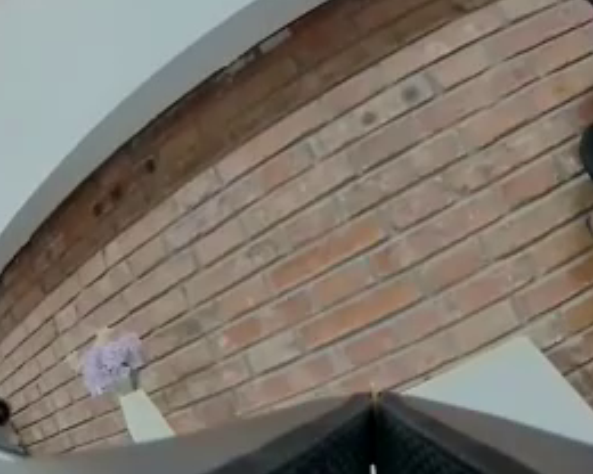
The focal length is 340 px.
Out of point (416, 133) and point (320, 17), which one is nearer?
point (416, 133)

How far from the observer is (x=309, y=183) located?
62.5 cm

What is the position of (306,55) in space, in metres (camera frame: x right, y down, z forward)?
(0.010, -0.350, 0.626)

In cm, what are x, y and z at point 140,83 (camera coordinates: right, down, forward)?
(-29.4, -27.5, 59.7)

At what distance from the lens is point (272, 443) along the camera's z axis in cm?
7.9

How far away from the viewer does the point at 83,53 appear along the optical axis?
2.204 feet

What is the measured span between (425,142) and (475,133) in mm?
88

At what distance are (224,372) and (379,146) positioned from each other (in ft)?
1.771

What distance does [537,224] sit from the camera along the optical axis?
476 mm

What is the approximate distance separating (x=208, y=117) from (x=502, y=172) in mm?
583

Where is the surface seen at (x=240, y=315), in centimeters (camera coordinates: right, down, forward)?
(-11.2, 15.4, 68.1)

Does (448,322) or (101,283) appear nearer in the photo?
(448,322)

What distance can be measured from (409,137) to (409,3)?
0.273 metres

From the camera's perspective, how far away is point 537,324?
47.5cm

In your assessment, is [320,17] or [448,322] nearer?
[448,322]

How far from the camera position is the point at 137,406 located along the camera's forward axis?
0.633 m

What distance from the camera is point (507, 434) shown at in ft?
0.237

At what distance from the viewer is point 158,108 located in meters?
0.680

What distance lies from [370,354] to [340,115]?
17.11 inches

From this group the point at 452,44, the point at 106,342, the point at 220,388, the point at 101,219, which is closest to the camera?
the point at 452,44

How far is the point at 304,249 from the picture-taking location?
629 mm

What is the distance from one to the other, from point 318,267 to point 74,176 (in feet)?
1.950

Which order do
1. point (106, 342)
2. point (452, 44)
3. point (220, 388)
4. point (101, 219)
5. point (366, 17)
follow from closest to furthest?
point (452, 44) < point (366, 17) < point (106, 342) < point (220, 388) < point (101, 219)
